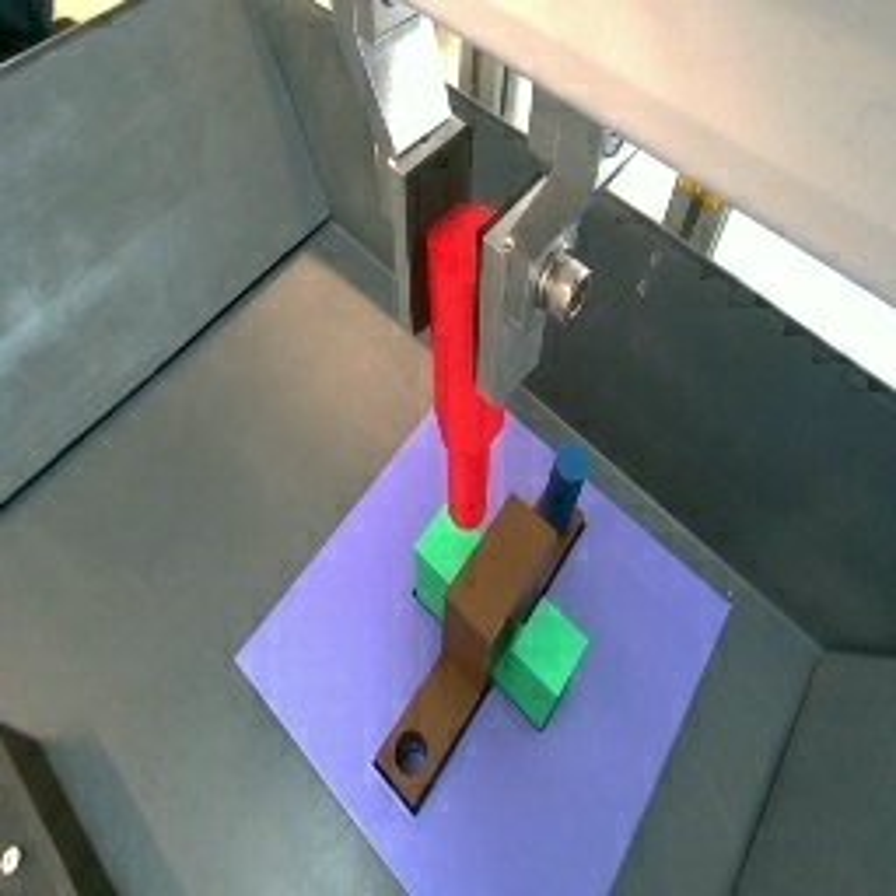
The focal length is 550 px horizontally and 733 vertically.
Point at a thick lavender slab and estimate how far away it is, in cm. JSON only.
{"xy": [519, 810], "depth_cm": 30.8}
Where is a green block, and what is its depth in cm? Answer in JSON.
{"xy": [537, 666], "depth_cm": 28.7}
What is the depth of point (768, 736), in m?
0.379
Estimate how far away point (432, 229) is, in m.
0.140
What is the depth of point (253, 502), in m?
0.446
